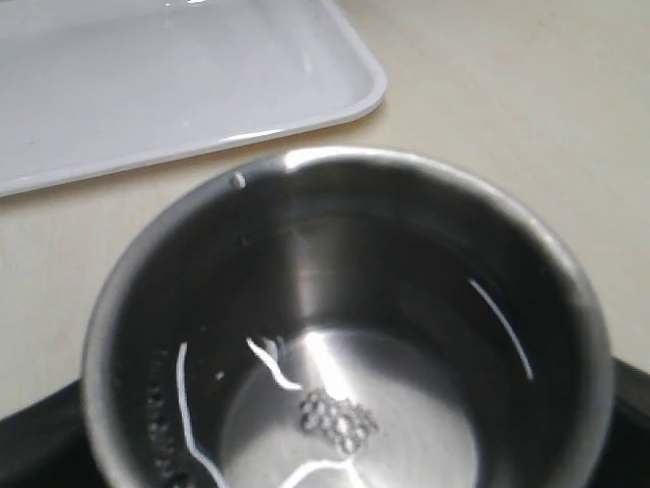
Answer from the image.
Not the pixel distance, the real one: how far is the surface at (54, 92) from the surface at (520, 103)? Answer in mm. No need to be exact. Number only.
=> 231
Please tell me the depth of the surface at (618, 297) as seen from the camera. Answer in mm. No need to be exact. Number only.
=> 163
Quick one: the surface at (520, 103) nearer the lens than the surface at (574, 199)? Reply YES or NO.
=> NO
